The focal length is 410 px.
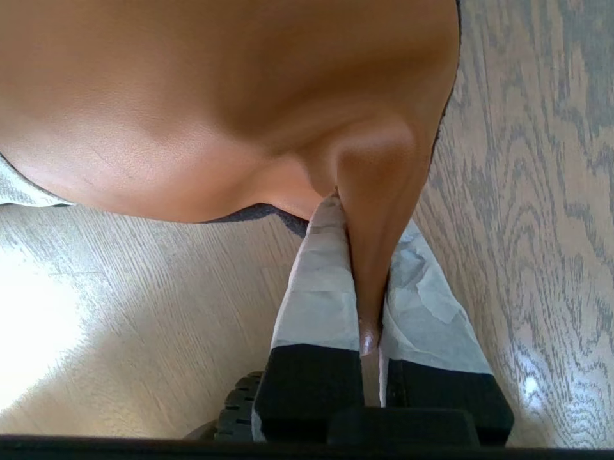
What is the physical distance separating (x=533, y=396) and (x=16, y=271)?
2.365ft

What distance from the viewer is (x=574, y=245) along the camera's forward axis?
313 millimetres

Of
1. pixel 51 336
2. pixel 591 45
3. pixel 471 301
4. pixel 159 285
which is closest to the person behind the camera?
pixel 591 45

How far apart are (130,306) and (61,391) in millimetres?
403

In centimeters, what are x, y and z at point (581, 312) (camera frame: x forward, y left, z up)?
(33.6, -23.2, -7.0)

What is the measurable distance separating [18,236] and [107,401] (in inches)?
13.64

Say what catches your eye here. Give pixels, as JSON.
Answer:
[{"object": "leathery skin", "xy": [370, 210]}]

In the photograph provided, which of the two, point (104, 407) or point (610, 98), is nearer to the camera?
point (610, 98)

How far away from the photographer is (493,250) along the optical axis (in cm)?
34.0

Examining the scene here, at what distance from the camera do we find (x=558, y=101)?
0.271 metres

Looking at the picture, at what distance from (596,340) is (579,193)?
141mm

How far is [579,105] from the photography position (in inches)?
10.54

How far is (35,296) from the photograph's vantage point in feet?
2.155

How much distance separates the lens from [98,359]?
681mm

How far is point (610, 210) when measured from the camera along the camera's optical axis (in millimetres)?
291

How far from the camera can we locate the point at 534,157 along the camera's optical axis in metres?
0.294

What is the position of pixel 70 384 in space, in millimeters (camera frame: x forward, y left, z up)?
(779, 444, -290)

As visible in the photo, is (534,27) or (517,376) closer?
(534,27)
